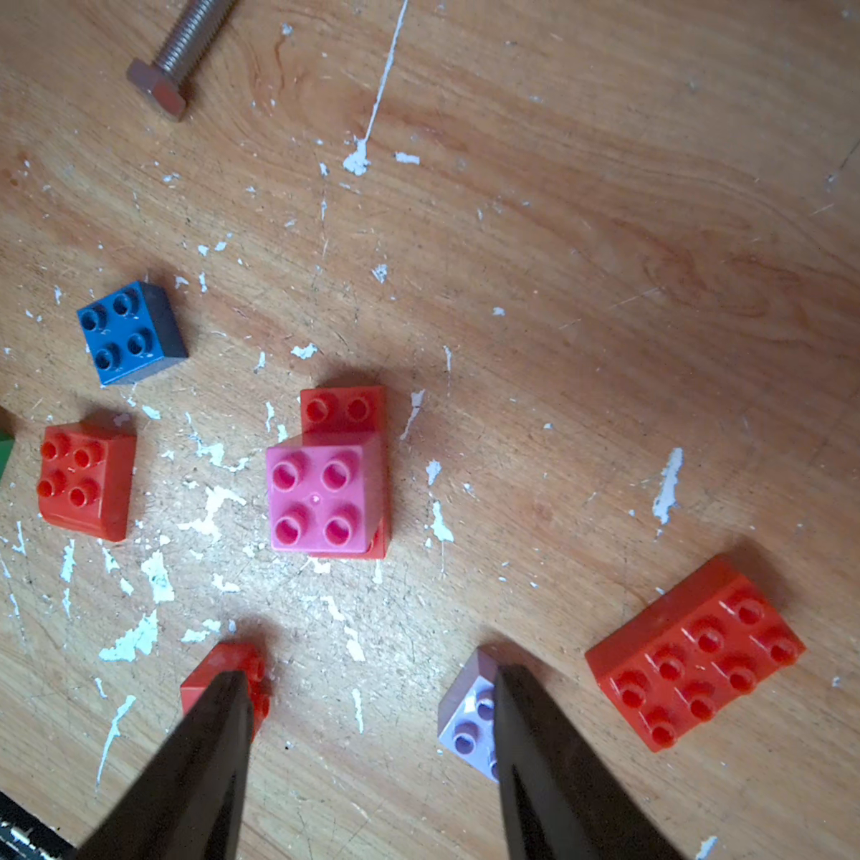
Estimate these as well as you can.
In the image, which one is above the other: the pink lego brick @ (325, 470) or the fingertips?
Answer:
The pink lego brick @ (325, 470).
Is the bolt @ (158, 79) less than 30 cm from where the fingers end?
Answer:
Yes.
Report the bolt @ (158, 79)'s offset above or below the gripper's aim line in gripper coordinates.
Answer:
115 mm up.
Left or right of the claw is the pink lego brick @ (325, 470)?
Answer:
Left.
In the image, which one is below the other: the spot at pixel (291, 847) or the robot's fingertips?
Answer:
The spot at pixel (291, 847).
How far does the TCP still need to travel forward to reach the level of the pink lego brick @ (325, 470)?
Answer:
62 mm.
